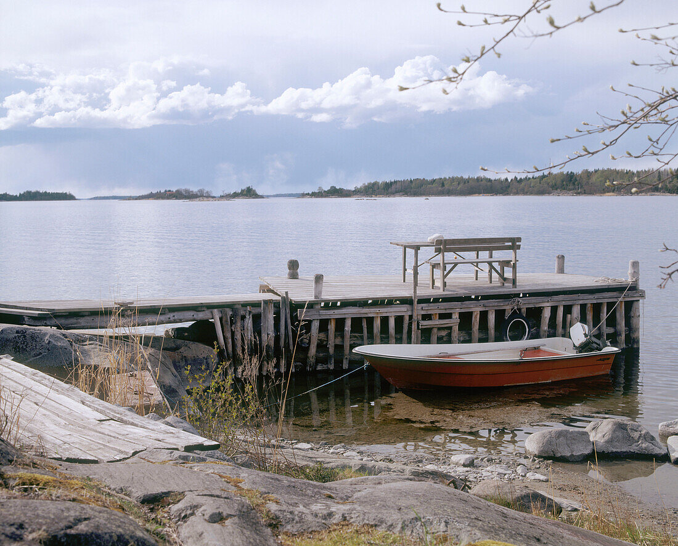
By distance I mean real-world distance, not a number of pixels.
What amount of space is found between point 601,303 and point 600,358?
4.02 m

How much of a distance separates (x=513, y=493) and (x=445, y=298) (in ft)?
31.2

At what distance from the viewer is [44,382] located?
18.8 ft

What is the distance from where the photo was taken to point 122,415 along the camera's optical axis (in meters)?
4.89

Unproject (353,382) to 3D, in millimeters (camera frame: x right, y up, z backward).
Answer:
(355, -2691, -13984)

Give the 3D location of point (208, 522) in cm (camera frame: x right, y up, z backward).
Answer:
(-64, -122, -279)

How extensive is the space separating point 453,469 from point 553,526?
4.71m

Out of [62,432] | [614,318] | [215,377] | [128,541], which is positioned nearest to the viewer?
[128,541]

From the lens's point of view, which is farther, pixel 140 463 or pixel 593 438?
pixel 593 438

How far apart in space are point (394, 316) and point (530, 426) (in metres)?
4.73

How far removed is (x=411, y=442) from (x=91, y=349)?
19.0 ft

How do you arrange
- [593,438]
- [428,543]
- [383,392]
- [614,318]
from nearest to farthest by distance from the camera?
1. [428,543]
2. [593,438]
3. [383,392]
4. [614,318]

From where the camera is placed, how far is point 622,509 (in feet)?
23.2

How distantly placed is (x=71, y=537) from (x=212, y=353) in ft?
35.1

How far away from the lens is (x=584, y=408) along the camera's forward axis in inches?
484

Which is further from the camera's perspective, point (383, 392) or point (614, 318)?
point (614, 318)

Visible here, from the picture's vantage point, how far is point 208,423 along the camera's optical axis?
6223mm

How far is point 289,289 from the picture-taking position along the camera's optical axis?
49.3 ft

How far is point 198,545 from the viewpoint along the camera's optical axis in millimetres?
2596

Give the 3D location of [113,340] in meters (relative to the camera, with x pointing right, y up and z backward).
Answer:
(-2.97, -0.89, -7.52)

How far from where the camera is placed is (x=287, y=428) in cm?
1083

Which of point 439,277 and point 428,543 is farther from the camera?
point 439,277

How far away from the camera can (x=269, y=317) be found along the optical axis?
13.7 m
